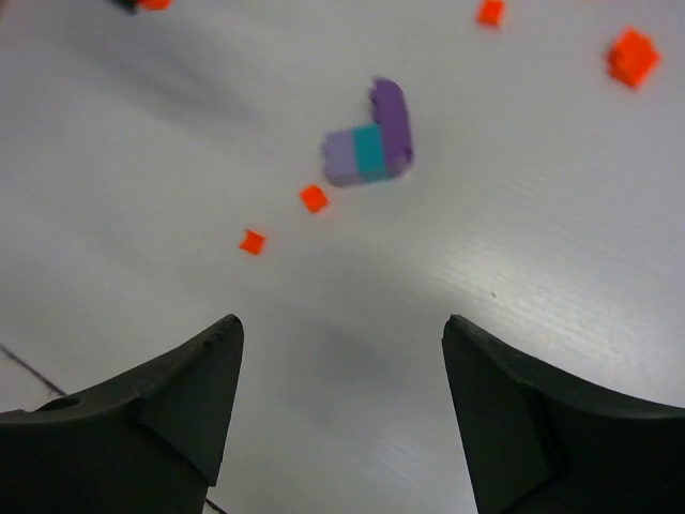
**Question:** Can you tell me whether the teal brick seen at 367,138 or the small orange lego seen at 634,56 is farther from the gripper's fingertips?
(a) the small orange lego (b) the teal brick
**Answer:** a

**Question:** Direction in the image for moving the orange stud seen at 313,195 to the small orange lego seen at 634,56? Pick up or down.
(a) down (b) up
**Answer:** b

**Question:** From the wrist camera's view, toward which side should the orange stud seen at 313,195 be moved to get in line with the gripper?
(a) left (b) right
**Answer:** b

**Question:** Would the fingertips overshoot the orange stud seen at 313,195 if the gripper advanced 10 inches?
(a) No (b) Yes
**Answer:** b

